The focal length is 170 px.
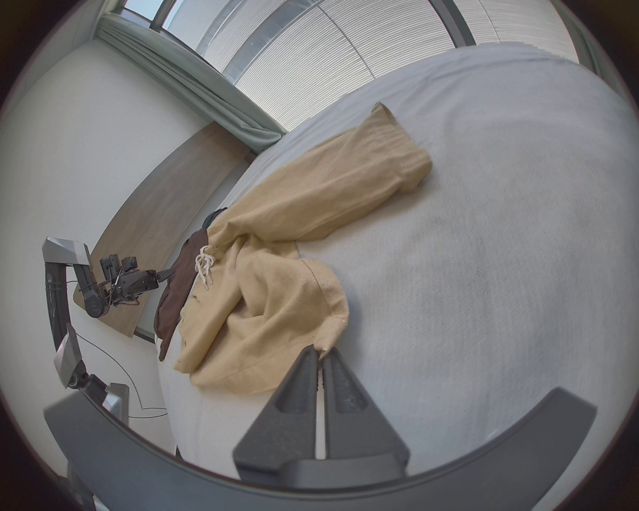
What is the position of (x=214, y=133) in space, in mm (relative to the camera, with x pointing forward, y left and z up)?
(993, 771, 919)

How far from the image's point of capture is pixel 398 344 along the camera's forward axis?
76 millimetres

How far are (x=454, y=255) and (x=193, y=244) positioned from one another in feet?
2.126

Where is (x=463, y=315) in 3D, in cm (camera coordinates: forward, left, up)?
(6.2, -6.7, -2.7)

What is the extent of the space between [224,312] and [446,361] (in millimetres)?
192

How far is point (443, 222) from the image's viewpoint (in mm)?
90

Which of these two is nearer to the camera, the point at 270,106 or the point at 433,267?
the point at 433,267

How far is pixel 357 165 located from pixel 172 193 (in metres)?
1.131

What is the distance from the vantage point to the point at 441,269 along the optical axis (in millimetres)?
80

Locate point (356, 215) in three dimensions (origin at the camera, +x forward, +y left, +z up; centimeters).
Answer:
(13.7, -3.1, 3.4)

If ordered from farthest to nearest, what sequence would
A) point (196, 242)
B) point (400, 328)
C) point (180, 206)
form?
point (180, 206), point (196, 242), point (400, 328)

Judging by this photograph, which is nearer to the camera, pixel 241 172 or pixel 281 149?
pixel 281 149

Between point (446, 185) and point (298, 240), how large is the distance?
14.1 cm

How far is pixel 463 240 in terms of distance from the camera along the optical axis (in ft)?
0.253

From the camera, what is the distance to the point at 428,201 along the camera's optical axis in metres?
0.104

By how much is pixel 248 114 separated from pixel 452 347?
1463 mm

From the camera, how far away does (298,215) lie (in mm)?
158

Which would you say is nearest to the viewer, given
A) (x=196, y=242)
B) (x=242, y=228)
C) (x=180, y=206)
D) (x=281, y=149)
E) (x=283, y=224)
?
(x=283, y=224)

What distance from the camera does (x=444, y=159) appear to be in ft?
0.358

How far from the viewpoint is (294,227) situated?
0.165 meters

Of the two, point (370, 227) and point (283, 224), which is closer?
point (370, 227)

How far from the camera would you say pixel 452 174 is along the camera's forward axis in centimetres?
9.9
